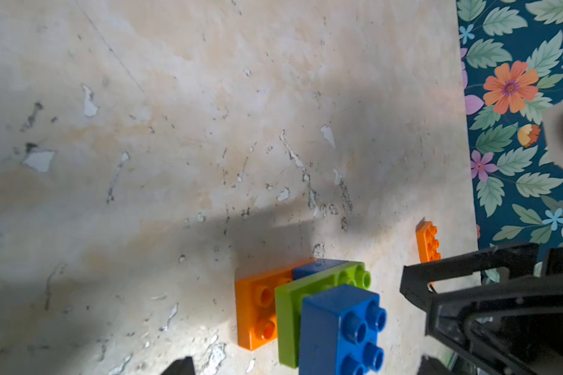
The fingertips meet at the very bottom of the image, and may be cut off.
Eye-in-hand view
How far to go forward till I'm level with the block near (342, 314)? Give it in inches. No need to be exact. Around 1in to go.
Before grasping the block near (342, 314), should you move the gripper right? Yes.
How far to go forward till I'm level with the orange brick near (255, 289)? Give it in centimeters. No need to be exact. Looks like 5cm.
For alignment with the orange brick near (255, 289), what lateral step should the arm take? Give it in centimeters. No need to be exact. Just about 3cm to the left.
